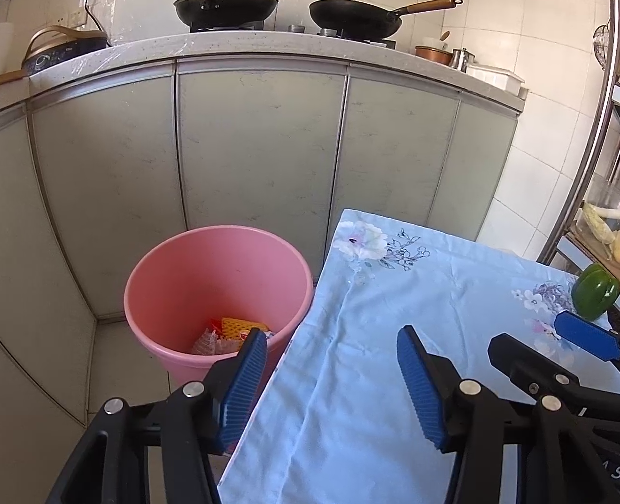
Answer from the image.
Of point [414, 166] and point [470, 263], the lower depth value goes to point [470, 263].
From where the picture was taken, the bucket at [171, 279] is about 14.7 inches away.
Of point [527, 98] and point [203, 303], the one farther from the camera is point [527, 98].
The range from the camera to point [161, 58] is 17.1 inches.
